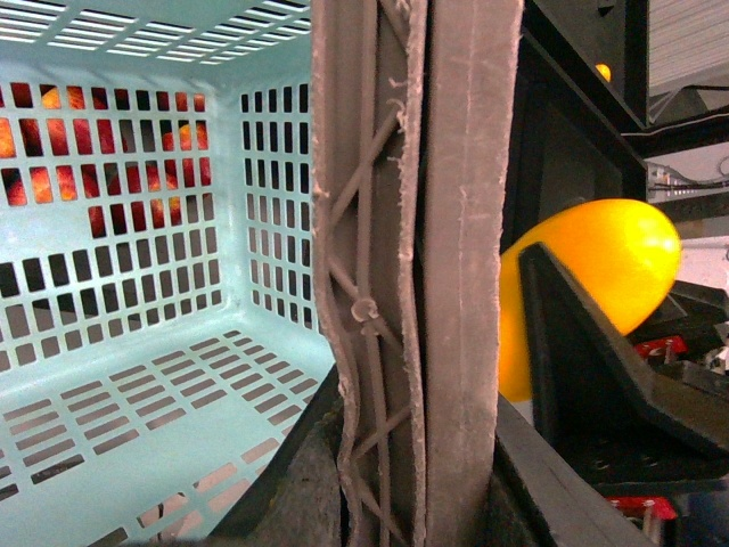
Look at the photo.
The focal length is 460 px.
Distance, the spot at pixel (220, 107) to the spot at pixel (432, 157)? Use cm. The distance is about 31.5 centimetres.
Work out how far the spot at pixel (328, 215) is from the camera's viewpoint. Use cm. 7.5 centimetres or so.
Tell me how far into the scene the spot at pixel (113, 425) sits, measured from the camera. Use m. 0.281 metres, roughly.
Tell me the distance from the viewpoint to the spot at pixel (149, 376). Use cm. The spot at pixel (149, 376) sits about 32.8 centimetres away.
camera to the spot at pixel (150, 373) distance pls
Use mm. About 330 millimetres.
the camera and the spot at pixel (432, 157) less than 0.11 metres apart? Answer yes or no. yes
